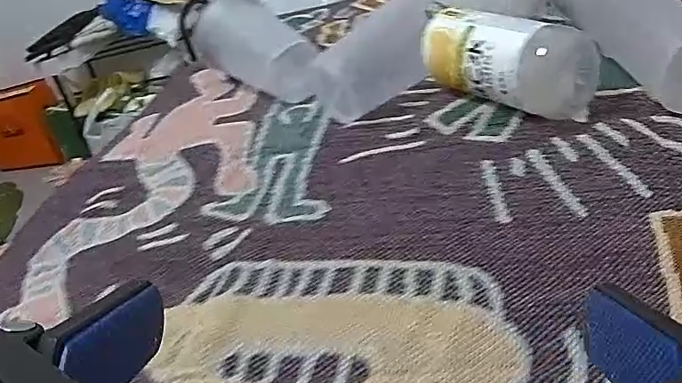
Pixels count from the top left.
width of the bottle at (538, 67)	0.06 m.
more remote of the bottle at (538, 67) and the woven cloth at (375, 288)	The bottle.
